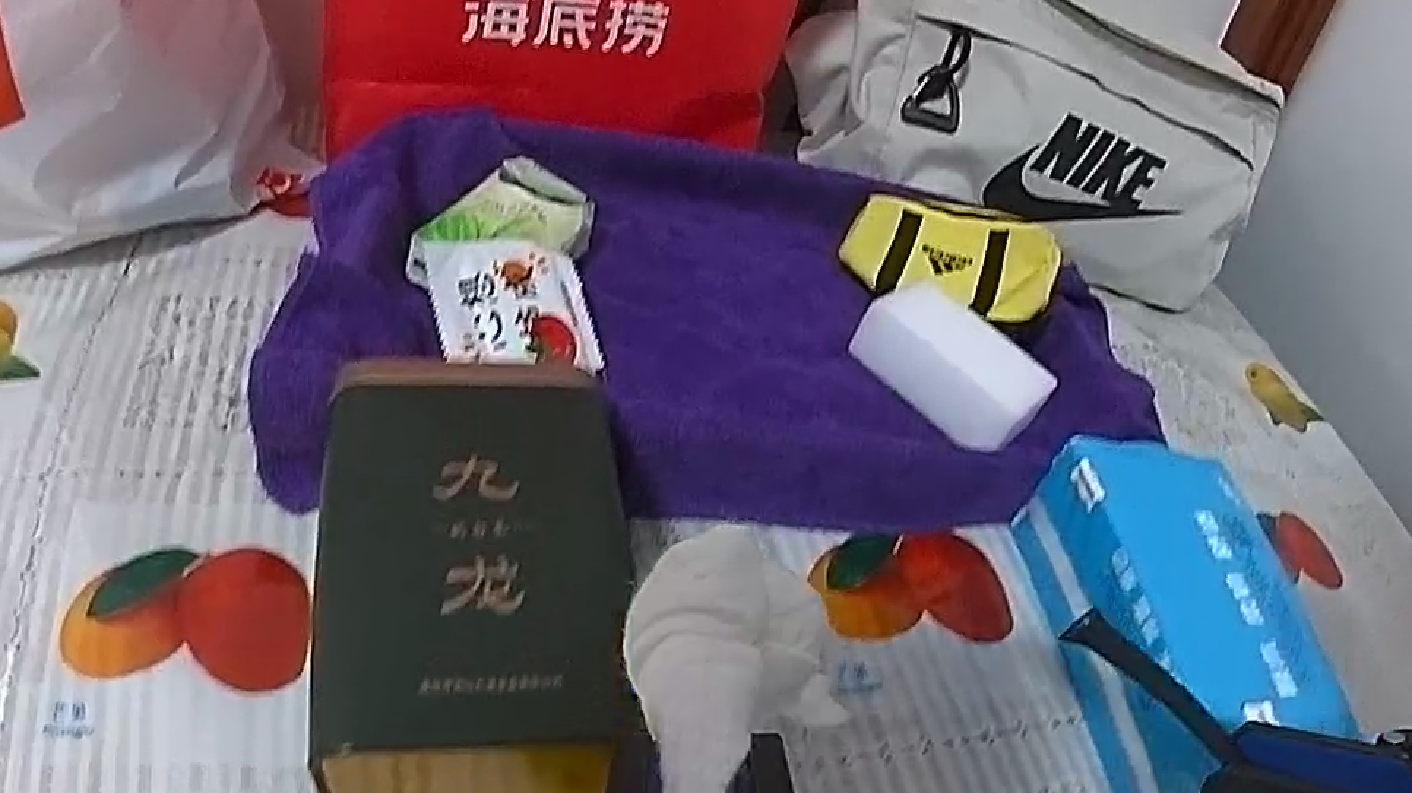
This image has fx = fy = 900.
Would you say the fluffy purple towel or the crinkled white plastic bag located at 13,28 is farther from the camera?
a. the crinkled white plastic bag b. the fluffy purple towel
b
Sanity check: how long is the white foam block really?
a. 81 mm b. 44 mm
a
